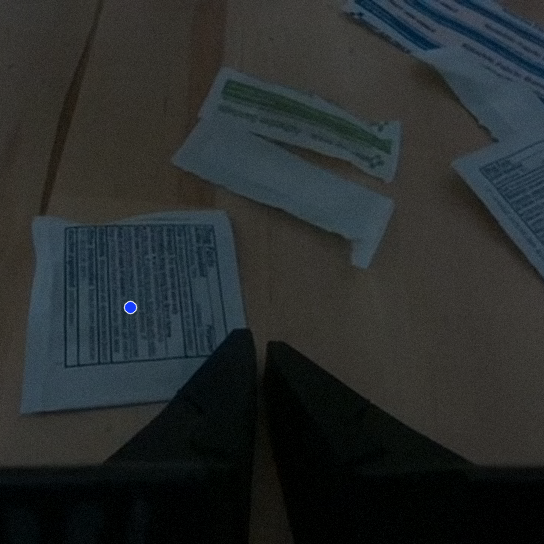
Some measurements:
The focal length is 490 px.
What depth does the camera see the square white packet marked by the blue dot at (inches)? About 4 inches.
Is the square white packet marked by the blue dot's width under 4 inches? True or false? True.
